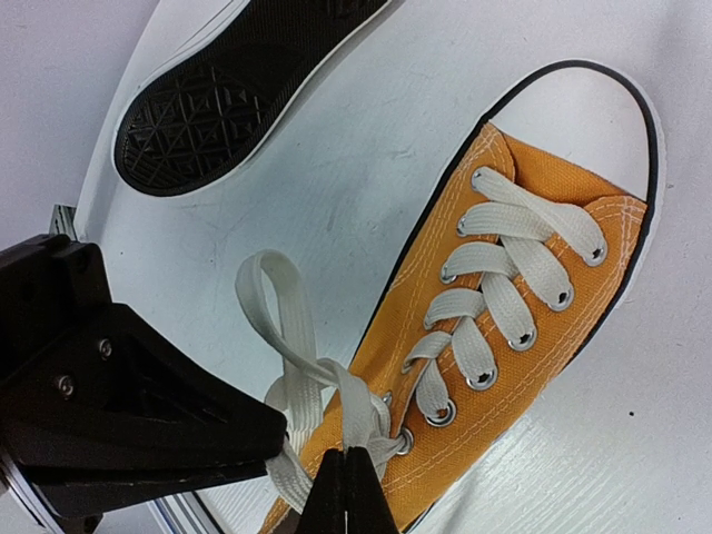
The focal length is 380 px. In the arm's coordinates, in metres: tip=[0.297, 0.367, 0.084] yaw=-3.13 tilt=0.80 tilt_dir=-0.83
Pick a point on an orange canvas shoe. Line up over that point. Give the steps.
Orange canvas shoe: pixel (525, 249)
Going straight down, the gripper lands at: (392, 438)
Offset right in the picture ≈ 0.039 m
Offset up in the picture ≈ 0.057 m
Picture right, in the arm's axes = (cos(yaw), sin(yaw)) = (cos(-3.13), sin(-3.13)) = (-1.000, -0.012)
Picture up, in the arm's axes = (-sin(yaw), cos(yaw)) = (0.012, -1.000)
Move = offset right × picture right + offset up × picture up = 0.039 × (-1.000, -0.012) + 0.057 × (0.012, -1.000) = (-0.038, -0.057) m
New position = tip + move = (0.297, 0.367) + (-0.038, -0.057) = (0.259, 0.310) m
Length of the move = √((-0.038)² + (-0.057)²) = 0.069 m
Lined up before the move (within 0.02 m)? 0.069 ≥ 0.02, so no
